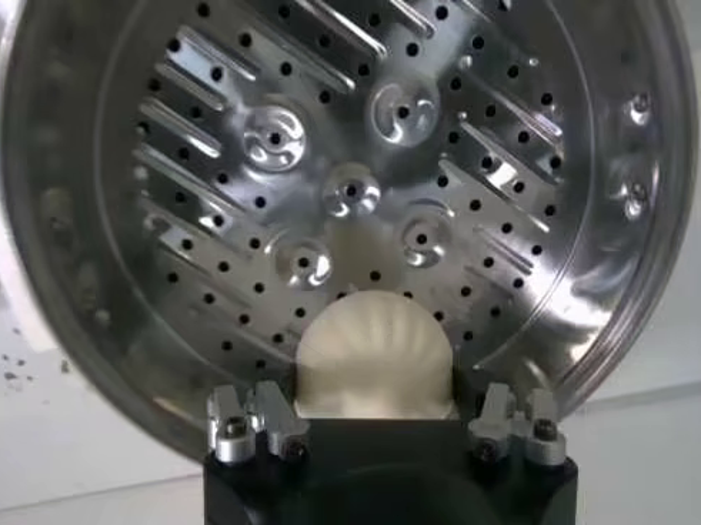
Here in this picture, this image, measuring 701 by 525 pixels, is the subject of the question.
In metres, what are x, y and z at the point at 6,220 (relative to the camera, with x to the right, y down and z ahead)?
(-0.144, -0.018, 0.194)

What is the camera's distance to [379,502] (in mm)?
118

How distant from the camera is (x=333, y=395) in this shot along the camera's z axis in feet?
0.709

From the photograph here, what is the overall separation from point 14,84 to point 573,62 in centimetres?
25.8

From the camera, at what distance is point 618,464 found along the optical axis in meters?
0.421

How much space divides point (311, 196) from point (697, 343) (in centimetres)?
44.9

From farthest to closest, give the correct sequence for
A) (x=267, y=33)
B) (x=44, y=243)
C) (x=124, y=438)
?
(x=124, y=438) → (x=267, y=33) → (x=44, y=243)

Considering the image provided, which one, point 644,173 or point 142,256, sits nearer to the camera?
point 644,173

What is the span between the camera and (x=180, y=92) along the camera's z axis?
24.6 cm

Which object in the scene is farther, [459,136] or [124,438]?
[124,438]

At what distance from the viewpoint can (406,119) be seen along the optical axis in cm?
25.4

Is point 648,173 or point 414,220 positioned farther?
point 414,220

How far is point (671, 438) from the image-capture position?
1.433 ft

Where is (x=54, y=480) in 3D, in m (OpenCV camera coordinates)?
(-0.314, 0.231, 0.492)

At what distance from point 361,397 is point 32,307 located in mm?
157

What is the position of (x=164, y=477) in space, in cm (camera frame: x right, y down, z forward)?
(-19.9, 22.9, 49.6)

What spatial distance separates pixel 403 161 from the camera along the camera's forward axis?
0.855 feet

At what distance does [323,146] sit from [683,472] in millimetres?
419

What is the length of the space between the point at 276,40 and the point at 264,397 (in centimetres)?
17.8

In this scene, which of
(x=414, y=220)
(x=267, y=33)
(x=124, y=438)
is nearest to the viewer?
(x=267, y=33)

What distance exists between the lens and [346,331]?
0.224 meters

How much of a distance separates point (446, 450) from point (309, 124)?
17.8 cm

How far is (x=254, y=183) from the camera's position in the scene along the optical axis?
260mm
